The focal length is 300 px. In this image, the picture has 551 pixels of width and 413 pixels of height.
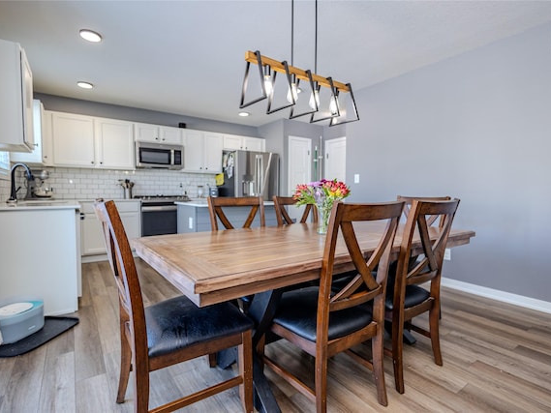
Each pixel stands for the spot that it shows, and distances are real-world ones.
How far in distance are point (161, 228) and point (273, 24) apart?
10.9ft

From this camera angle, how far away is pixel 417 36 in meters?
2.63

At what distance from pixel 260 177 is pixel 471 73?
11.0 feet

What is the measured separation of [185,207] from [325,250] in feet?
9.60

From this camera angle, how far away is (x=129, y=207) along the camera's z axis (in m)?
4.35

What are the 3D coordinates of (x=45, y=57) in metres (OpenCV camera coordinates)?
(-2.33, -1.51, 3.01)

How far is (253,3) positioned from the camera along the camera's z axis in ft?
7.08

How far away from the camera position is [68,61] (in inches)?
122

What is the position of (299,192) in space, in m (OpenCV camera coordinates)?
(0.15, -0.09, 1.88)

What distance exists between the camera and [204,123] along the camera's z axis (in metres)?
5.47

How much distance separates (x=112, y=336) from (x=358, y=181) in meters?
3.27

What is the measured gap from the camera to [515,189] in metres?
2.68

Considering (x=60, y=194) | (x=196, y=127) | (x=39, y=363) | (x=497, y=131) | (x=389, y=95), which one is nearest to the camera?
(x=39, y=363)

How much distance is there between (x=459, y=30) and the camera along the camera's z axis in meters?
2.54

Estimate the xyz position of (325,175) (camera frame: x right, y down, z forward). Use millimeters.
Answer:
(1005, -615, 5912)

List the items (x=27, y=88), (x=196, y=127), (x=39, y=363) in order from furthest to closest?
(x=196, y=127)
(x=27, y=88)
(x=39, y=363)

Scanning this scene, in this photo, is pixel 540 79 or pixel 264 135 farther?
pixel 264 135

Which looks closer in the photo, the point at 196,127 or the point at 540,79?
the point at 540,79

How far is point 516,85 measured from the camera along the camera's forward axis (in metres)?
2.65

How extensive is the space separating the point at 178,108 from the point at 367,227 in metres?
3.90

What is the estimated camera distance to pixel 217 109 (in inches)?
192

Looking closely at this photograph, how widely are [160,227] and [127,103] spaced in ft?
6.49

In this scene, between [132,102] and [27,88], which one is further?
[132,102]
